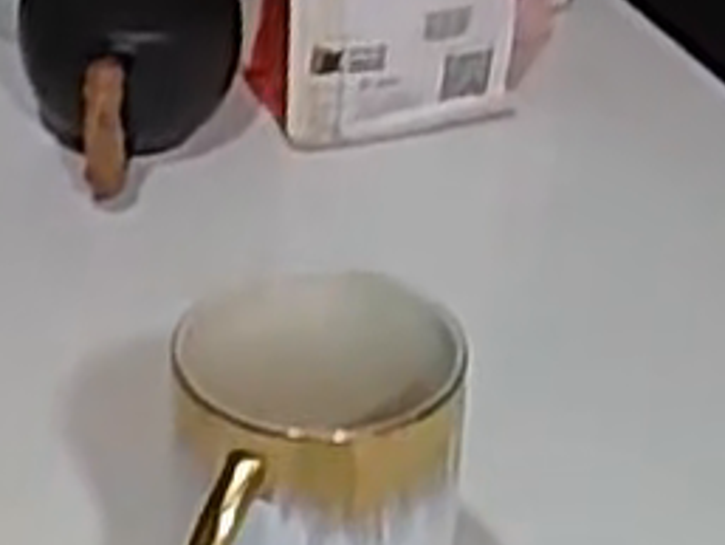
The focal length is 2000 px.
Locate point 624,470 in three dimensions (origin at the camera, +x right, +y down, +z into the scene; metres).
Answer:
(0.097, 0.073, 0.742)

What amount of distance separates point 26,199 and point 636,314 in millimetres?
234

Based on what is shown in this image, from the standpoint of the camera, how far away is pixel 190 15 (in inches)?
29.85

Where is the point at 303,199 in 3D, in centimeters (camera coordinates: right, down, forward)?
(-2.3, -2.9, 77.7)

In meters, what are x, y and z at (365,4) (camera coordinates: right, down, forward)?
(0.001, -0.103, 0.767)

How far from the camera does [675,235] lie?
2.509 ft

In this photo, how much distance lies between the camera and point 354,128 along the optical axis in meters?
0.787

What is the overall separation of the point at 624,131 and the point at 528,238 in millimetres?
60

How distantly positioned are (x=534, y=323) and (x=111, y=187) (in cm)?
17.2

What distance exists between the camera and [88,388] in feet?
2.089

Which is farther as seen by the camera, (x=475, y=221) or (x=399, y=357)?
(x=475, y=221)

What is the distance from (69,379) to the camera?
64.5cm

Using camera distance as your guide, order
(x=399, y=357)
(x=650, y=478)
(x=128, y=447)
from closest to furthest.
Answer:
(x=399, y=357)
(x=128, y=447)
(x=650, y=478)

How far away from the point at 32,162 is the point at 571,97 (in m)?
0.223

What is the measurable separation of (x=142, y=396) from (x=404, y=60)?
0.717 feet

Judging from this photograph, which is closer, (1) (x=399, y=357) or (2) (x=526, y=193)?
(1) (x=399, y=357)

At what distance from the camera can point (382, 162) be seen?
0.789 m

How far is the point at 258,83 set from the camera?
825 millimetres

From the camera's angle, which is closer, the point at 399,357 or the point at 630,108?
the point at 399,357

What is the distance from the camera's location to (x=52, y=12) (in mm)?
749

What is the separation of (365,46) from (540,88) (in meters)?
0.105

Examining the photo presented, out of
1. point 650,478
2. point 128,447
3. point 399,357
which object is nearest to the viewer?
point 399,357

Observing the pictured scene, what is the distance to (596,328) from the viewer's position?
0.764 m
